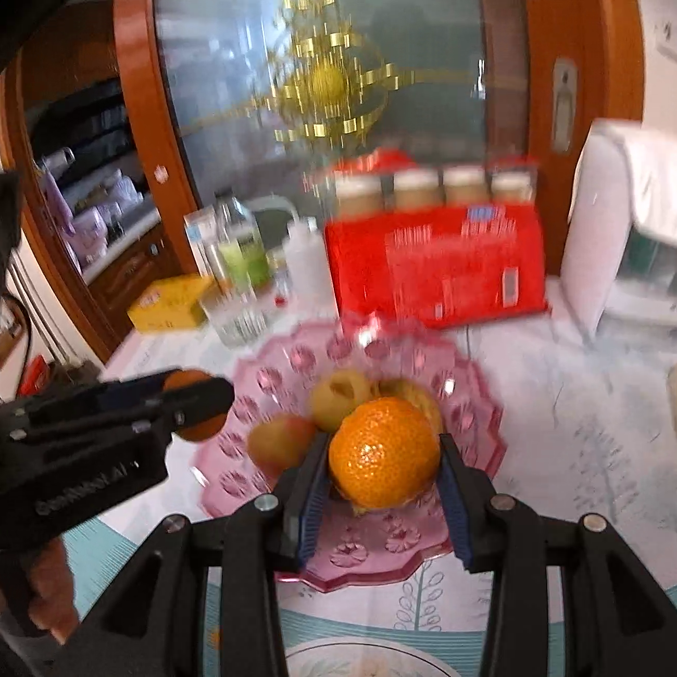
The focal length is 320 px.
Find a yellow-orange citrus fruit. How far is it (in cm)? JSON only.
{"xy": [386, 447], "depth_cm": 9.4}
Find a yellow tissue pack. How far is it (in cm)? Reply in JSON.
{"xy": [168, 304], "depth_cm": 47.0}
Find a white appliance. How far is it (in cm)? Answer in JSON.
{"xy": [635, 290], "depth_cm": 28.4}
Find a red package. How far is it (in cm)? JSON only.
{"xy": [443, 266], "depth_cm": 35.8}
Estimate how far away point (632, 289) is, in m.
0.284
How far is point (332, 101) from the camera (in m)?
0.362
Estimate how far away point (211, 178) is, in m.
0.471
